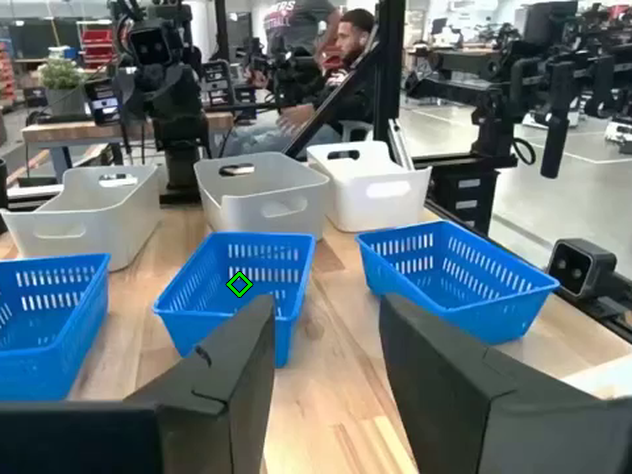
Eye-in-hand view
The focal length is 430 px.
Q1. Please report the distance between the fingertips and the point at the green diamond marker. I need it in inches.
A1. 14.2

